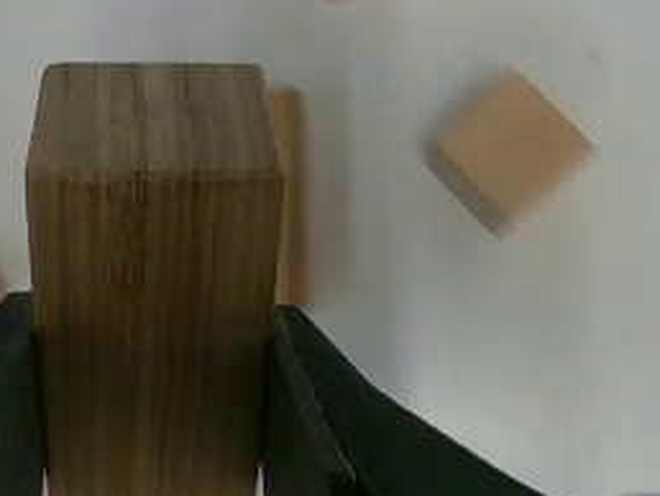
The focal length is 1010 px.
Q1. Report the depth value at the surface at (188,182). Use millimetres.
A1. about 112 mm

Q2. How big is the depth gap between the surface at (425,395) and the surface at (249,290)? Use millimetres.
A2. about 171 mm

Q3. Based on this photo, what's the distance between the surface at (188,182) and the surface at (72,93)? Use millimetres.
A3. about 25 mm

